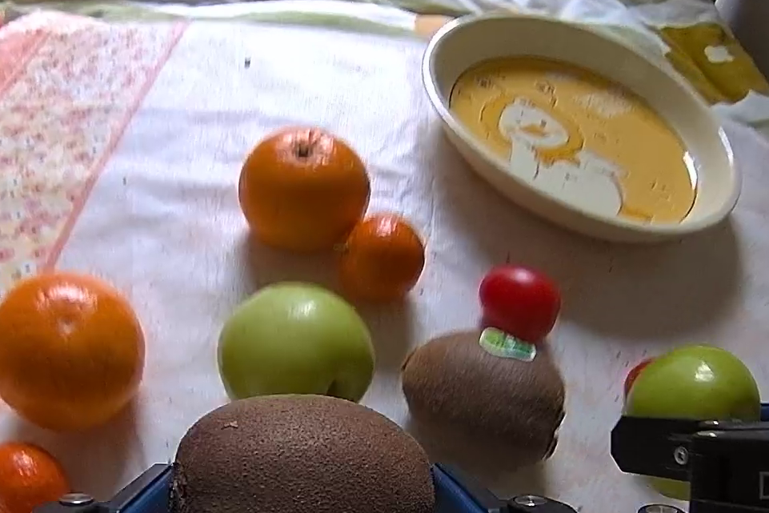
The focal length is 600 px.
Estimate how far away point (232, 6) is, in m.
0.73
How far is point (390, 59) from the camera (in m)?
0.36
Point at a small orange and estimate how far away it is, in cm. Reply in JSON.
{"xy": [62, 338], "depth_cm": 19.5}
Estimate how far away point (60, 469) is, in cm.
20.0
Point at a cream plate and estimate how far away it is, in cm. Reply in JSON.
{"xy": [466, 42], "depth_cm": 33.6}
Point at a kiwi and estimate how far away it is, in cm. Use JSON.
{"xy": [289, 490], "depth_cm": 12.6}
